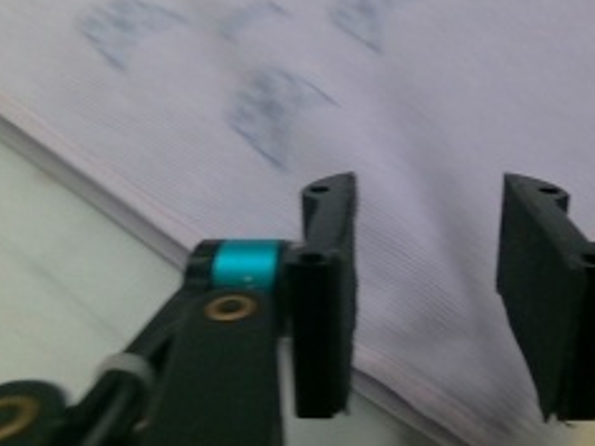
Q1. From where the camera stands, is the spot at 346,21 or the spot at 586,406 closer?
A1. The spot at 586,406

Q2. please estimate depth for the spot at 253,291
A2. 75 millimeters

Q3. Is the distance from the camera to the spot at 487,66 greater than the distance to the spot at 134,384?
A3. Yes

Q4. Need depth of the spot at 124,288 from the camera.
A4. 138 millimeters

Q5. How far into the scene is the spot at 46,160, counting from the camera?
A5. 158 millimeters

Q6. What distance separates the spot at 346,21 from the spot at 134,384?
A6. 147 millimeters

